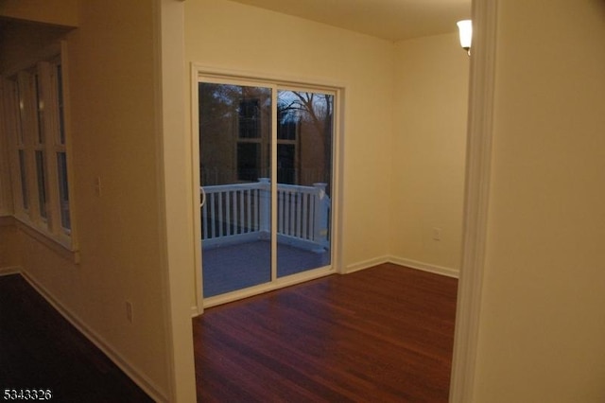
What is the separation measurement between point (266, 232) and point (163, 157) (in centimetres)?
231

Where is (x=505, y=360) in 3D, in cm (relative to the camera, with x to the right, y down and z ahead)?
(54, 42, 119)

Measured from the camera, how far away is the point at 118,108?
2.56 metres

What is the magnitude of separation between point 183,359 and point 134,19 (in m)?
1.79

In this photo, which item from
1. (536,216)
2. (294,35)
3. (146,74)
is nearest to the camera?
(536,216)

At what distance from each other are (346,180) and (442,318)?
5.85 feet

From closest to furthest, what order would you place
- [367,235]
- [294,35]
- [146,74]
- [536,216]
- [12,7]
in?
[536,216] < [146,74] < [12,7] < [294,35] < [367,235]

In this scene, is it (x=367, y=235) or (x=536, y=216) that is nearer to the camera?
(x=536, y=216)

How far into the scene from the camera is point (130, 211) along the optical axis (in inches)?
100

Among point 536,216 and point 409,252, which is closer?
point 536,216

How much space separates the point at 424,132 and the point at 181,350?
12.1 ft

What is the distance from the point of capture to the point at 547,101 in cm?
105

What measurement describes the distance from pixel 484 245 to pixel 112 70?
230cm

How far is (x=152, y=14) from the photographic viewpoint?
7.01 ft

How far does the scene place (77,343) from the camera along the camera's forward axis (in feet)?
10.5

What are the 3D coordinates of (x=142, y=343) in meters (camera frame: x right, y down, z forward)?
(-0.93, 0.83, 2.60)

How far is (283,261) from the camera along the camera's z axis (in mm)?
4602

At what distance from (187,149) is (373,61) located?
2.47 meters

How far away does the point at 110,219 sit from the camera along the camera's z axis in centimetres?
280

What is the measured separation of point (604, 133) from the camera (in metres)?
0.98

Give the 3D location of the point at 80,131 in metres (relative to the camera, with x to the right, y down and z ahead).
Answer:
(-1.54, -0.49, 3.10)

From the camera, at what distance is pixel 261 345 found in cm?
320

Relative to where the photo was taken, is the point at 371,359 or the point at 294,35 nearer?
the point at 371,359
